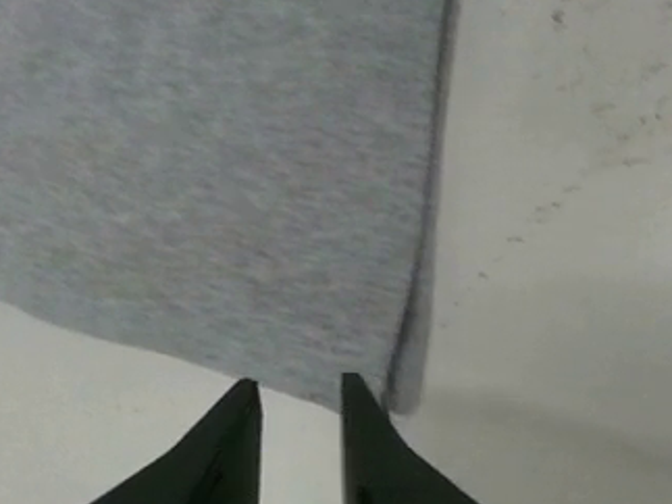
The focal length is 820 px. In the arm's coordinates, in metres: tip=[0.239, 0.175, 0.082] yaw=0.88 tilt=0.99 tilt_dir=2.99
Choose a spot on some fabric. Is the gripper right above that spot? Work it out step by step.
Fabric: at (107, 51)
Going straight down, the gripper lands at: (467, 351)
Offset right in the picture ≈ -0.124 m
Offset up in the picture ≈ 0.088 m
Picture right, in the arm's axes = (cos(yaw), sin(yaw)) = (cos(0.88), sin(0.88)) = (0.637, 0.771)
Picture up, in the arm's axes = (-sin(yaw), cos(yaw)) = (-0.771, 0.637)
Move = offset right × picture right + offset up × picture up = -0.124 × (0.637, 0.771) + 0.088 × (-0.771, 0.637) = (-0.147, -0.040) m
Goal = tip + move = (0.239, 0.175) + (-0.147, -0.040) = (0.092, 0.135) m
Length of the move = √((-0.147)² + (-0.040)²) = 0.152 m
Lined up (within 0.02 m)? 0.152 ≥ 0.02, so no
